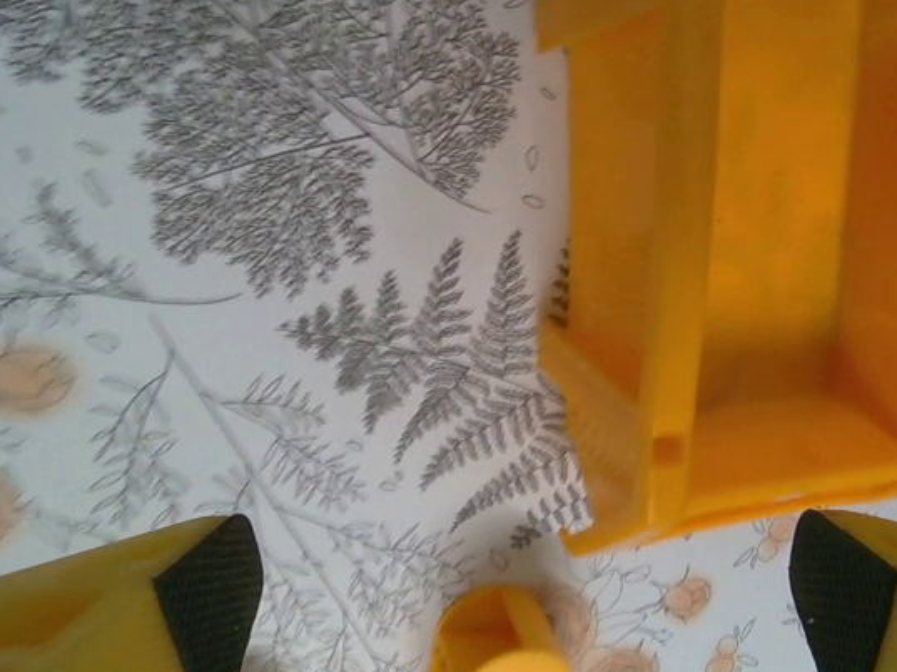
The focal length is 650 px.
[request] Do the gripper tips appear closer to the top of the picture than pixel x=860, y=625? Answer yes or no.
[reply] yes
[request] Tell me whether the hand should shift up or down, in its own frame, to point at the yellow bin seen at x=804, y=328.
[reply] down
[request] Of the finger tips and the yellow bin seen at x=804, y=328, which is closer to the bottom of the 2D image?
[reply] the finger tips
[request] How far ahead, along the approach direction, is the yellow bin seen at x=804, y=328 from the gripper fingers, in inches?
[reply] 5.0 in
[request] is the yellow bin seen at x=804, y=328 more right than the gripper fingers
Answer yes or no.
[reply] yes
